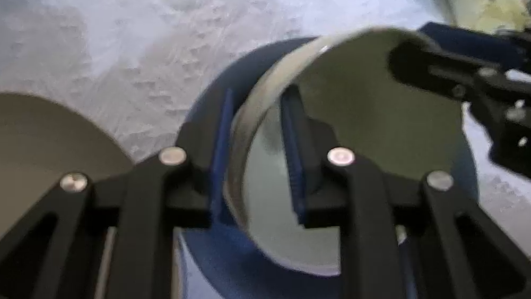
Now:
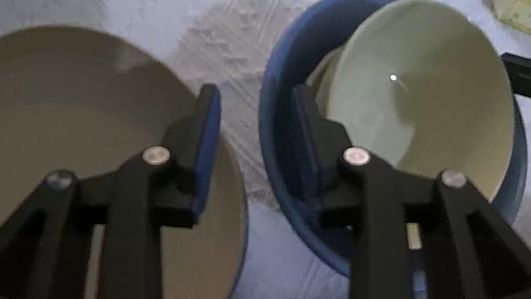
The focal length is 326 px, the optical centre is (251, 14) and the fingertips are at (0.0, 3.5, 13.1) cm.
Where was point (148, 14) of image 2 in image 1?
[94, 69]
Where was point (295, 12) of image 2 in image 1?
[238, 57]
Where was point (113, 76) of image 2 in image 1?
[65, 138]
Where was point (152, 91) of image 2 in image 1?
[96, 150]
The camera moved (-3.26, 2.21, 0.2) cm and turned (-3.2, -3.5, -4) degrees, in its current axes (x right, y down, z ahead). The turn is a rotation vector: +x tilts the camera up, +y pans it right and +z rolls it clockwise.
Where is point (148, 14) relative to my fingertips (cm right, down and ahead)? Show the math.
Match in image 1: (94, 69)
Lens distortion: too large to triangulate
Depth by eye ≈ 24.2 cm
Right of the camera ≈ -8.0 cm
Down from the camera ≈ 0.0 cm
Offset = (right, down, depth) - fingertips = (-8.0, 0.0, 24.2) - (0.0, 3.5, 13.1) = (-8.0, -3.5, 11.1) cm
Would the fingertips close on that exact spot? no
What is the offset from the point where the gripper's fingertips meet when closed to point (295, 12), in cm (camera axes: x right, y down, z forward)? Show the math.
Match in image 1: (238, 57)
Lens distortion: small
With the camera's turn undone = (238, 57) rotated by (3.2, 3.5, 4) degrees = (256, 38)
Shift in x = 256 - 295 = -39 px
Pixels from centre = 256 - 251 = 5 px
Depth = (focal length · move right - pixels from centre · move ahead) / shift = (326 · (-3.26) - 5 · 0.2) / (-39) = (-1062.76 - 1) / (-39) = -1063.76 / (-39) = 27.3 cm
Right of the camera = (x - centre x) · depth / focal length = (295 - 251) · 27.3 / 326 = 3.7 cm
Down from the camera = (y - centre y) · depth / focal length = (12 - 14) · 27.3 / 326 = -0.2 cm
Offset = (right, down, depth) - fingertips = (3.7, -0.2, 27.3) - (0.0, 3.5, 13.1) = (3.7, -3.7, 14.2) cm
Would the fingertips close on that exact spot? no
